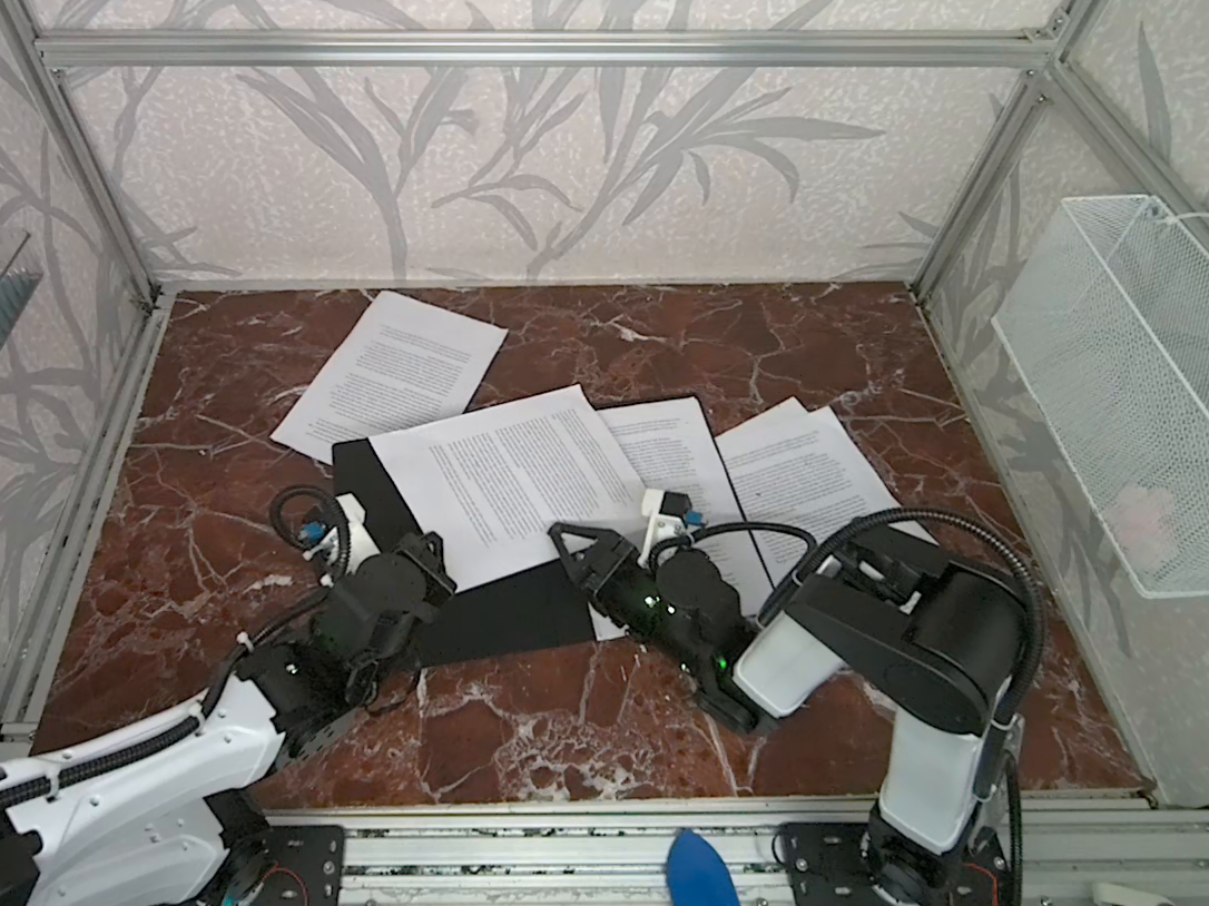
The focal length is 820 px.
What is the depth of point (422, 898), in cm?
74.6
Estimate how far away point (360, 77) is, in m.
1.015
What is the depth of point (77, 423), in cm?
110.2
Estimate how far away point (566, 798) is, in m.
0.802
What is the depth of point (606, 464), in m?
0.995
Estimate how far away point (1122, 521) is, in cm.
75.4
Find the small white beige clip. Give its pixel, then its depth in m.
(1114, 904), 0.722 m
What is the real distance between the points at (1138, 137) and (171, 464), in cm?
117.1
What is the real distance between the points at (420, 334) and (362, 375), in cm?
10.5
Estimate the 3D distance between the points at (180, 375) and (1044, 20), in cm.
116.9
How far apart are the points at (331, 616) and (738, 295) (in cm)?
84.4
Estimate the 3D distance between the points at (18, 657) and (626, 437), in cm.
76.0
